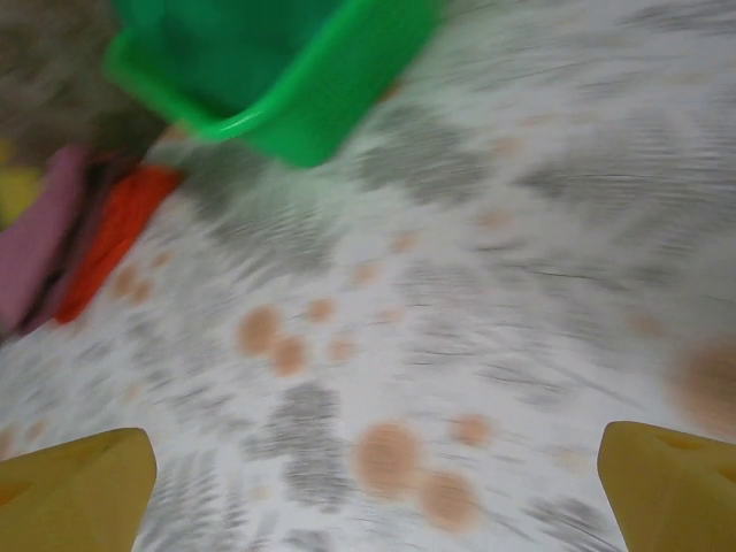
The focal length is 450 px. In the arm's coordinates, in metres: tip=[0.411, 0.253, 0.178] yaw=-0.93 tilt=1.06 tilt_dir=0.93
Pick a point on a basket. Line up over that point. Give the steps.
Basket: at (289, 82)
Where the gripper would land: (525, 501)
Offset right in the picture ≈ -0.087 m
Offset up in the picture ≈ 0.251 m
Picture right, in the arm's axes = (cos(yaw), sin(yaw)) = (cos(-0.93), sin(-0.93)) = (0.598, -0.802)
Picture up, in the arm's axes = (-sin(yaw), cos(yaw)) = (0.802, 0.598)
Move = offset right · picture right + offset up · picture up = -0.087 · (0.598, -0.802) + 0.251 · (0.802, 0.598) = (0.149, 0.220) m
New position = tip + move = (0.411, 0.253) + (0.149, 0.220) = (0.560, 0.473) m
Distance to move = √(0.149² + 0.220²) = 0.266 m
Lined up already (within 0.02 m)? 0.266 ≥ 0.02, so no
